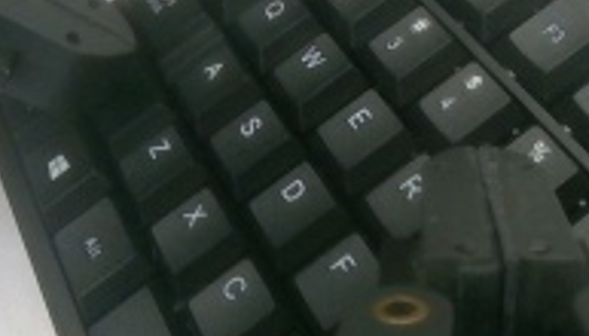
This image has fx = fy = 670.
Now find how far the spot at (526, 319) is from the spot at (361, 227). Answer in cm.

5.6

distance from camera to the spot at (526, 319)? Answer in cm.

7.0

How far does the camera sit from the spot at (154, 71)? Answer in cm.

16.2

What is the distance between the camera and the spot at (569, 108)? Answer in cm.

11.5

